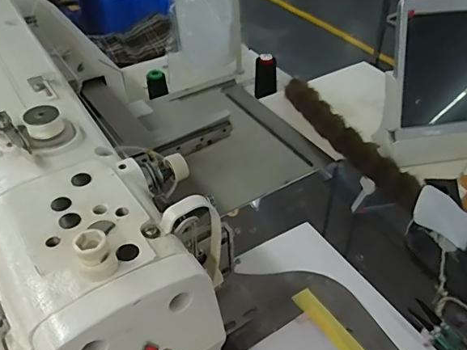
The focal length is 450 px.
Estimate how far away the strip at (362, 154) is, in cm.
75.8
